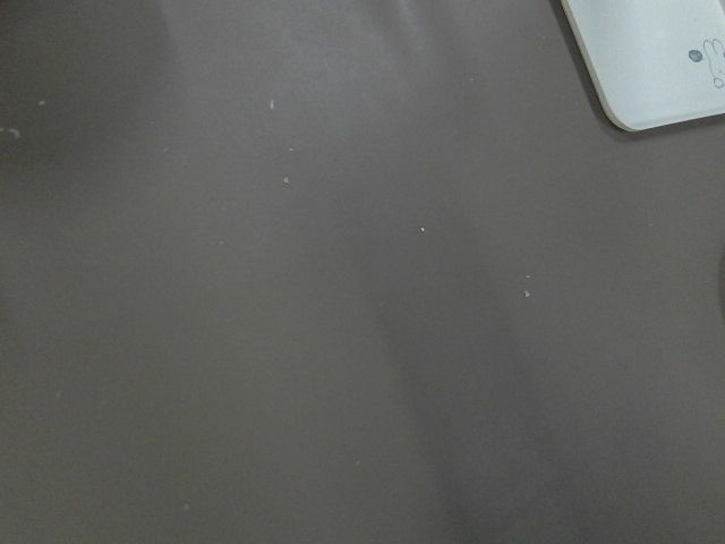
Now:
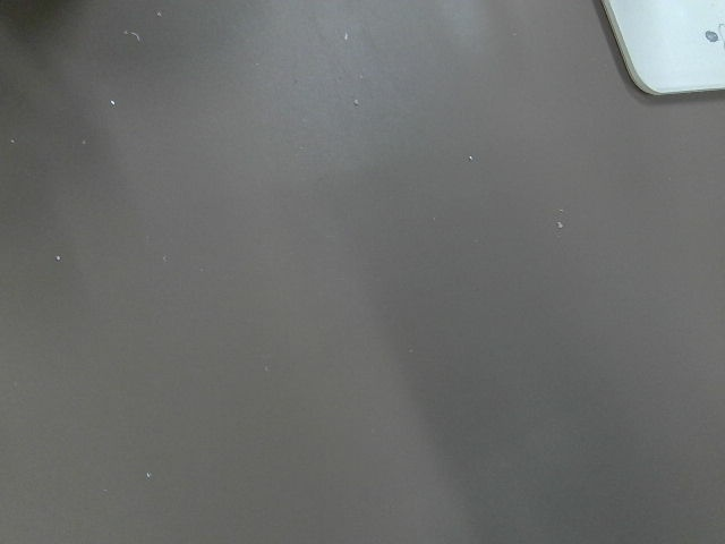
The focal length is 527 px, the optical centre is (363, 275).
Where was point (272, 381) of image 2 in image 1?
[187, 529]
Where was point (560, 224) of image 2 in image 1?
[527, 294]
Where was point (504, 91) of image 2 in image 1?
[460, 146]
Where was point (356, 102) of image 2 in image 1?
[285, 181]
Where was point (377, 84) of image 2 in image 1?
[310, 156]
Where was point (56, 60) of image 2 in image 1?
out of view
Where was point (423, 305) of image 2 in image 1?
[367, 412]
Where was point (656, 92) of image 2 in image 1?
[633, 129]
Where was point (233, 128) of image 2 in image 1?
[136, 230]
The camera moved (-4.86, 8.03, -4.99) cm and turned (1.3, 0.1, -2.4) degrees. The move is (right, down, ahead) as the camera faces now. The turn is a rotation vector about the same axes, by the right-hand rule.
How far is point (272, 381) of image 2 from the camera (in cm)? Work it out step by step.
In image 1: (187, 529)
Lens distortion: small
With the camera's turn undone = (187, 529) rotated by (-1.3, -0.1, 2.4) degrees = (173, 536)
Shift in y = 536 − 381 = 155 px
Pixels from centre = 536 − 275 = 261 px
Depth = (focal length × move down − pixels from centre × move ahead) / shift = (527 × 8.03 − 261 × (-4.99)) / 155 = (4231.81 − (-1302.39)) / 155 = 5534.2 / 155 = 35.7 cm
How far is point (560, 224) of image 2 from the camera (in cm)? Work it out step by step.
In image 1: (527, 294)
Lens distortion: small
With the camera's turn undone = (527, 294) rotated by (-1.3, -0.1, 2.4) degrees = (525, 313)
Shift in y = 313 − 224 = 89 px
Pixels from centre = 313 − 275 = 38 px
Depth = (focal length × move down − pixels from centre × move ahead) / shift = (527 × 8.03 − 38 × (-4.99)) / 89 = (4231.81 − (-189.62)) / 89 = 4421.43 / 89 = 49.7 cm
